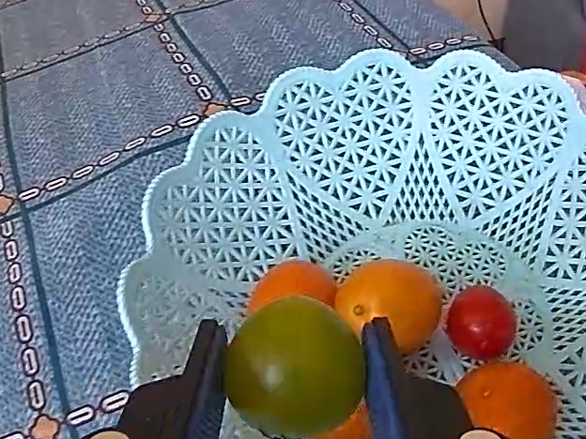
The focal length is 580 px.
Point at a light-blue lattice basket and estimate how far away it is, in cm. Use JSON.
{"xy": [469, 168], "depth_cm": 26.2}
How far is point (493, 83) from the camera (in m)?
0.25
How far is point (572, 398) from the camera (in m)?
0.19
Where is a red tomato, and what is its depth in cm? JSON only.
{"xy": [479, 321], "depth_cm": 19.7}
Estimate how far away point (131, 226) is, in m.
0.27
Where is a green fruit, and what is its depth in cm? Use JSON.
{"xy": [297, 371], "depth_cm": 10.6}
